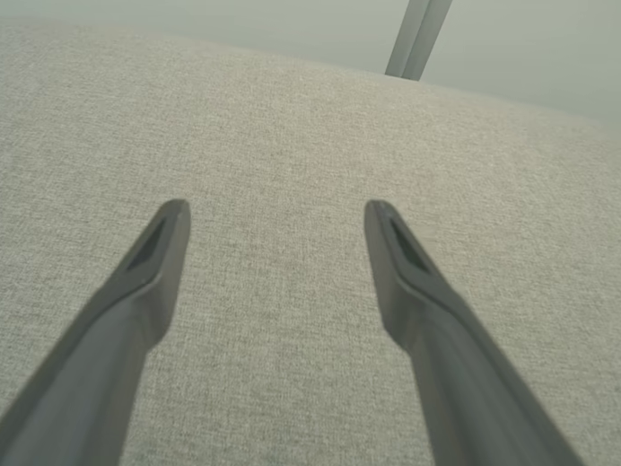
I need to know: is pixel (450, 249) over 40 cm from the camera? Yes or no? No
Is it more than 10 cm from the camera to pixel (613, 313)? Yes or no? Yes
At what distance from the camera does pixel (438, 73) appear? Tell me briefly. Pixel (438, 73) sits about 76.2 cm away.
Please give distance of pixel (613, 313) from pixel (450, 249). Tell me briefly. 8.8 cm
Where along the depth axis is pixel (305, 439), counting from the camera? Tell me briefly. About 17.0 cm.
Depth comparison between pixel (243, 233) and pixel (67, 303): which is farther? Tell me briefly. Pixel (243, 233) is further away.
